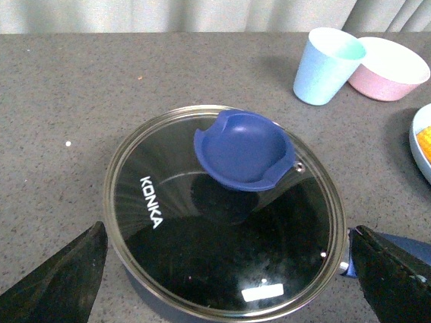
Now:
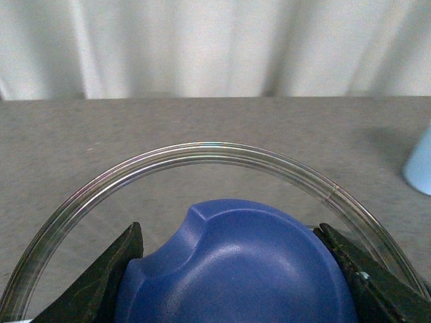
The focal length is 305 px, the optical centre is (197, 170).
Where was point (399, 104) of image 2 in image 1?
[289, 38]
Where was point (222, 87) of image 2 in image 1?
[126, 20]
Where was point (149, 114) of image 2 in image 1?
[51, 48]
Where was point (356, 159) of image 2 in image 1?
[254, 81]
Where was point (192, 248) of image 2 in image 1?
moved
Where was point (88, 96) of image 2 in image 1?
out of view
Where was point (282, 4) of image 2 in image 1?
out of view
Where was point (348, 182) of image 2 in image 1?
[247, 98]
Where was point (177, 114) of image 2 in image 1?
[82, 48]
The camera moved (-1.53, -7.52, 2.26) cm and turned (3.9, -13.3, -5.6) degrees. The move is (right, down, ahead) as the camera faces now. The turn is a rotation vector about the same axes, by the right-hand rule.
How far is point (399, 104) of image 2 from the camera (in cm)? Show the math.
Same point in image 1: (289, 38)
Lens distortion: small
Corrected for the turn = (289, 38) rotated by (-3.9, 13.3, 5.6) degrees = (383, 63)
Parallax in y = 63 − 104 = -41 px
Pixels from centre = 63 − 170 = -107 px
Depth = (focal length × move down − pixels from centre × move ahead) ÷ parallax = (305 × (-7.52) − (-107) × 2.26) ÷ (-41) = (-2293.6 − (-241.82)) ÷ (-41) = -2051.78 ÷ (-41) = 50.0 cm
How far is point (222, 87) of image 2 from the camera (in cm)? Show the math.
Same point in image 1: (126, 20)
Lens distortion: small
Corrected for the turn = (126, 20) rotated by (-3.9, 13.3, 5.6) degrees = (212, 45)
Parallax in y = 45 − 87 = -42 px
Pixels from centre = 45 − 170 = -125 px
Depth = (focal length × move down − pixels from centre × move ahead) ÷ parallax = (305 × (-7.52) − (-125) × 2.26) ÷ (-42) = (-2293.6 − (-282.5)) ÷ (-42) = -2011.1 ÷ (-42) = 47.9 cm
